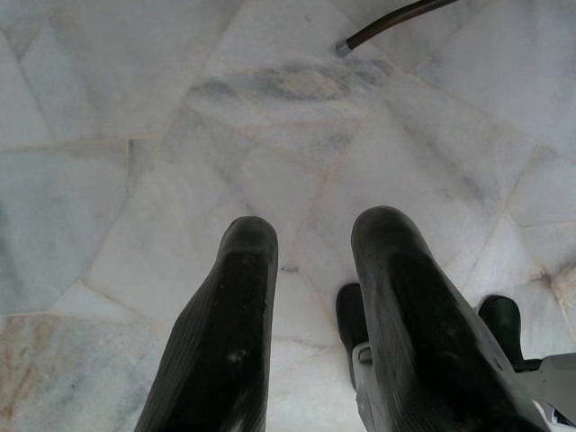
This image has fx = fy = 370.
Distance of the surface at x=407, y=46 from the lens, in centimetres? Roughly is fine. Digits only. 68
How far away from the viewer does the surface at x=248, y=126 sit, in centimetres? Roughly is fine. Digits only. 67
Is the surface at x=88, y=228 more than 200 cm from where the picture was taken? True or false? false
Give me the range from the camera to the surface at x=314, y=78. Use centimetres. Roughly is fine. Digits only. 67
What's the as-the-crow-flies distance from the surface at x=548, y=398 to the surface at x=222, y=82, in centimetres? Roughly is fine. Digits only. 66
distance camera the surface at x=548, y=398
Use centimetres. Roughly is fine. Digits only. 36
